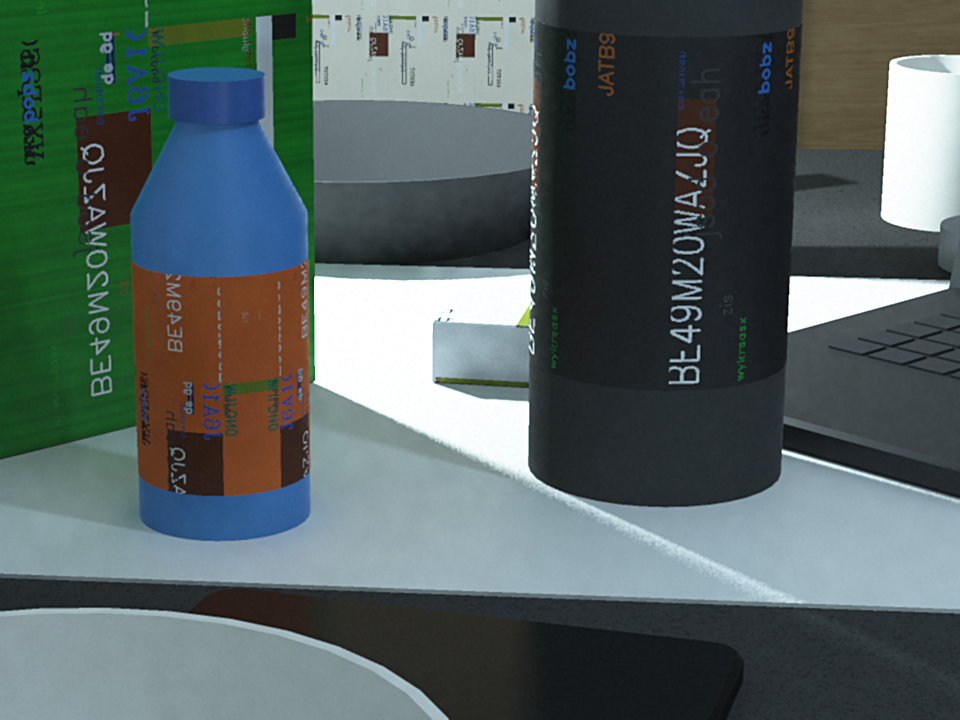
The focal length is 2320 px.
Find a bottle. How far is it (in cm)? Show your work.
Position in the image: (221, 321)
Endpoints: (216, 67), (223, 540)
Apparent size = sqrt((223 - 216)**2 + (540 - 67)**2) = 473 px
True size ~ 14.8 cm
Depth = focal length * true size / apparent size = 2320 * 14.8 / 473 = 72.6 cm
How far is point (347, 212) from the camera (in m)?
1.08
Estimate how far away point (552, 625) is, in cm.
64.5
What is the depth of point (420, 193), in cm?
107.8
